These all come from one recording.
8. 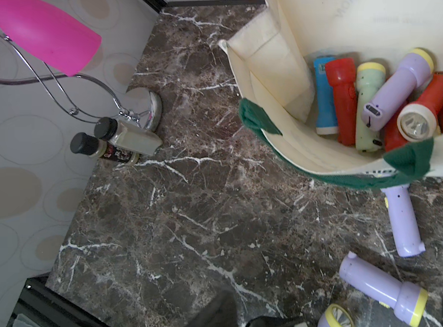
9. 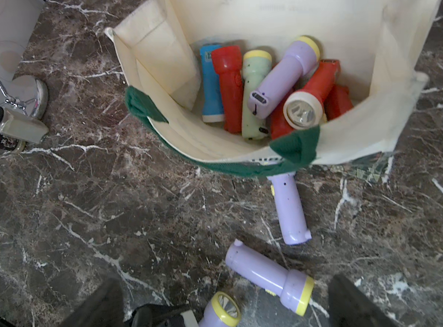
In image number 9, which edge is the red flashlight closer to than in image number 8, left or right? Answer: left
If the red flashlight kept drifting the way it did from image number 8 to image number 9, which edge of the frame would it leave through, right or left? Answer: left
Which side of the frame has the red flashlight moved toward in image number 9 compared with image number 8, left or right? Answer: left
